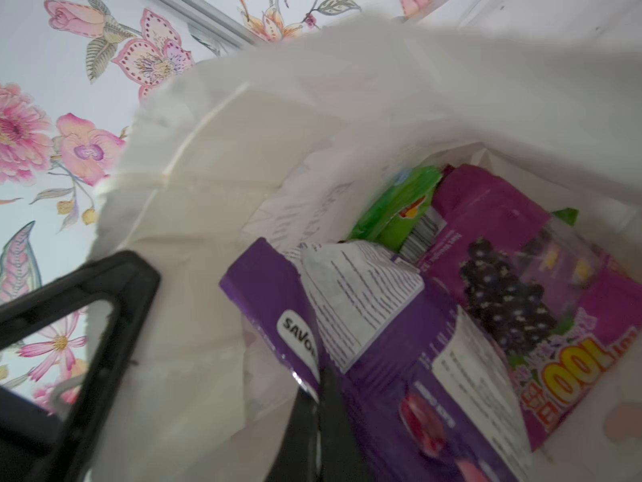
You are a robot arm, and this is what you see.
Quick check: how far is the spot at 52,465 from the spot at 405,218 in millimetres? 195
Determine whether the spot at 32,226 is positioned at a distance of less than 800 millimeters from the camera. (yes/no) Yes
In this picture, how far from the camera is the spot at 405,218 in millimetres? 194
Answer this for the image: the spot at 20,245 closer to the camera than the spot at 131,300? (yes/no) No
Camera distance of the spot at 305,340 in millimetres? 86
